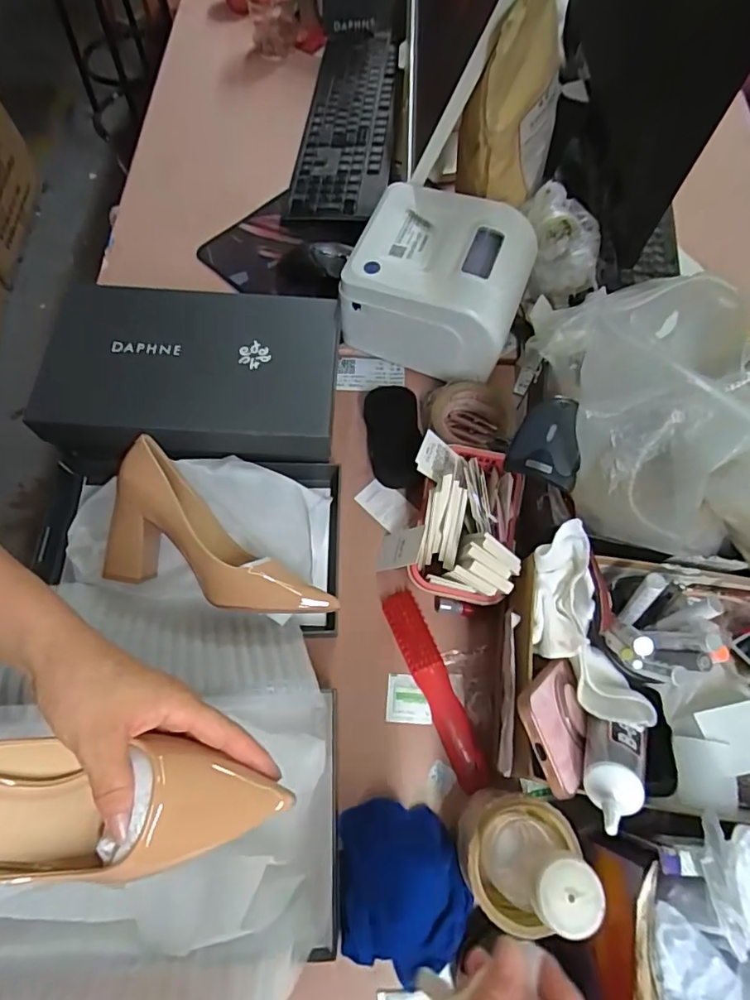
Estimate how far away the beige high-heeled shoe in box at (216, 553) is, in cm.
50.9
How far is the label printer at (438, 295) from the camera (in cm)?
62.4
